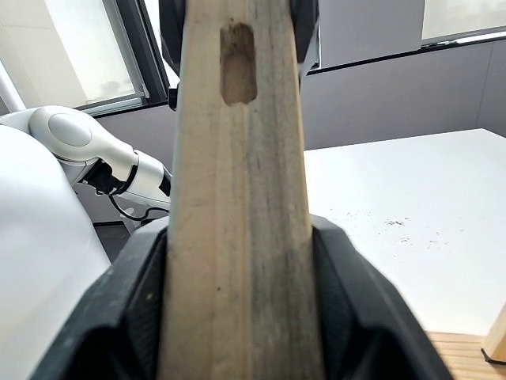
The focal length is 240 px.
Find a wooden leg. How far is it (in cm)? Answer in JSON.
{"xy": [241, 318], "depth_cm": 6.7}
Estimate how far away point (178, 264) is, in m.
0.070
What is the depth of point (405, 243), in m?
0.413
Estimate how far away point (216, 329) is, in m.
0.066
